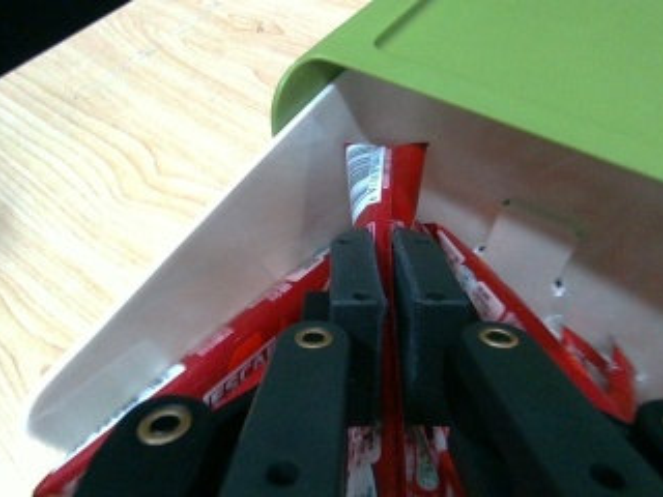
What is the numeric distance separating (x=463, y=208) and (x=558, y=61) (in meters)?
0.058

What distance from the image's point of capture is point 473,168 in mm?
144

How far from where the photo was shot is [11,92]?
0.351 m

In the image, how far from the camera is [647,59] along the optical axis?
11.2 cm

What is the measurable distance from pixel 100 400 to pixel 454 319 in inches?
3.16

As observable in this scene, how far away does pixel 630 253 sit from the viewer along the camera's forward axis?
130mm

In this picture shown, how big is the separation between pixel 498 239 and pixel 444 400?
0.093 m

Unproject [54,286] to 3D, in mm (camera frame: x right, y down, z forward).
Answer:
(-149, 21, 243)

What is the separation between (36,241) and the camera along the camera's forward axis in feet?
0.861

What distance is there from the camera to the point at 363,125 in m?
0.140

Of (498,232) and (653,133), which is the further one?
(498,232)

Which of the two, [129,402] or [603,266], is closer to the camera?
[129,402]

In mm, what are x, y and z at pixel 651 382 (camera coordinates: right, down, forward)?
(109, 45, 151)

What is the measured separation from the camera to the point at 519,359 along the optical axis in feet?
0.212

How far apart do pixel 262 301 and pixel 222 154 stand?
17.4cm

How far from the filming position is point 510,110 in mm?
99

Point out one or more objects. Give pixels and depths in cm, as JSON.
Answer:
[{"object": "red sachet", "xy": [384, 185], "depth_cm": 12.7}]

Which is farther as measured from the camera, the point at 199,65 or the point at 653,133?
the point at 199,65
